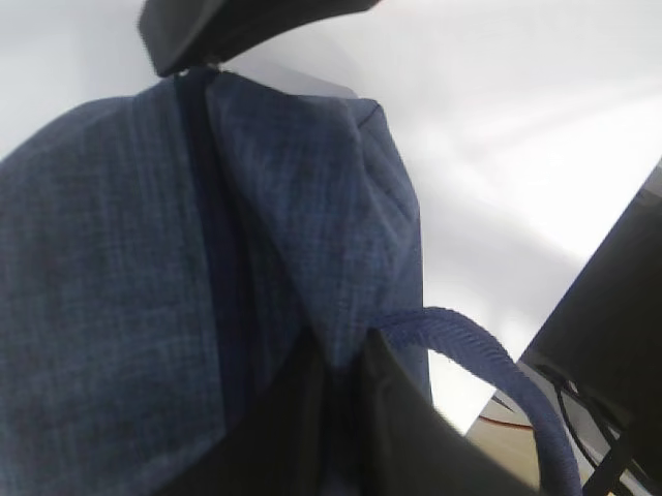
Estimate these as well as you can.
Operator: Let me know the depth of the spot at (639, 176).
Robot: Approx. 11.8 inches
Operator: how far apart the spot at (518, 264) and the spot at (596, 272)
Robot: Approx. 13.8 inches
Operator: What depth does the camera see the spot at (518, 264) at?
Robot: Approx. 12.2 inches
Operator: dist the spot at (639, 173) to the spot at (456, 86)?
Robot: Approx. 4.8 inches
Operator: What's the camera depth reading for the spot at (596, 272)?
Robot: Approx. 23.6 inches
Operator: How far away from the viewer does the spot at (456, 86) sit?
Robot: Approx. 11.2 inches
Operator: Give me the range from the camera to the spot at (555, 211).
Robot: Approx. 11.9 inches
